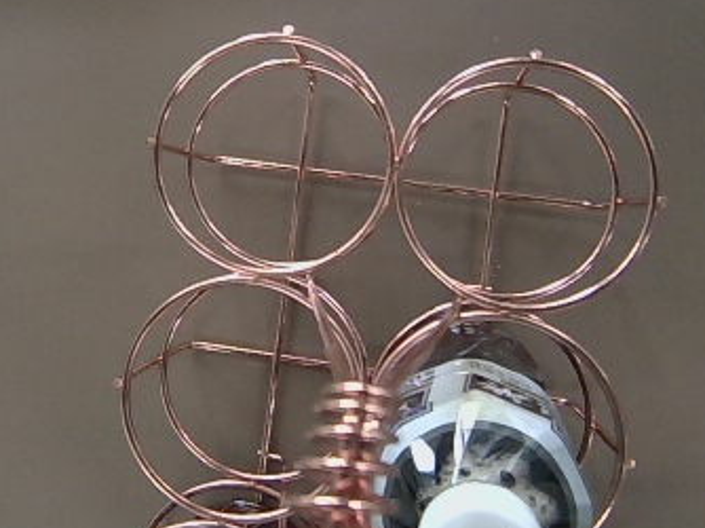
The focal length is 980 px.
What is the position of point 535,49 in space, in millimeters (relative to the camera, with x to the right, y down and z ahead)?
(84, -99, 461)

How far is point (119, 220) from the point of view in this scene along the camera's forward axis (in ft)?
1.530

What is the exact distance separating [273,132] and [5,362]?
0.172 meters

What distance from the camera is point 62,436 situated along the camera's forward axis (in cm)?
46.8

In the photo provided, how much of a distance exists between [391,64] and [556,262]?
0.118 m

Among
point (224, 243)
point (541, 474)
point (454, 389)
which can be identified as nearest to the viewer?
point (541, 474)

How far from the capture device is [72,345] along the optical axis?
46.7 centimetres

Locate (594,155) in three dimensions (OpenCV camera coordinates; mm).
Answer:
(109, -50, 462)

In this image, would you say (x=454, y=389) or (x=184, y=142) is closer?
(x=454, y=389)

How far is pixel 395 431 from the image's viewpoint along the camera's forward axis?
1.016ft

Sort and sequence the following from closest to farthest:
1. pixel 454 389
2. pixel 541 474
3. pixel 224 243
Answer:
1. pixel 541 474
2. pixel 454 389
3. pixel 224 243

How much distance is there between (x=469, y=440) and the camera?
0.963ft

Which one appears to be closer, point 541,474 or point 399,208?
point 541,474

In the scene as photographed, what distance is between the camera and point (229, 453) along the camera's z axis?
466mm

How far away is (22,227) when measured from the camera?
467 millimetres

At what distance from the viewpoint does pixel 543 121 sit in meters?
0.462

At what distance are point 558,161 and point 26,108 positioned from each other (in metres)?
0.255

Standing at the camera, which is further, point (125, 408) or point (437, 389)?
point (125, 408)

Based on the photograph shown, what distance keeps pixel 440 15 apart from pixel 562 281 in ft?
0.441

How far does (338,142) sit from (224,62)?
68 millimetres

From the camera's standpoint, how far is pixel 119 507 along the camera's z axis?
0.468 metres

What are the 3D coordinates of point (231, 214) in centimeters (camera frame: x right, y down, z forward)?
(-5.8, -2.3, 46.6)
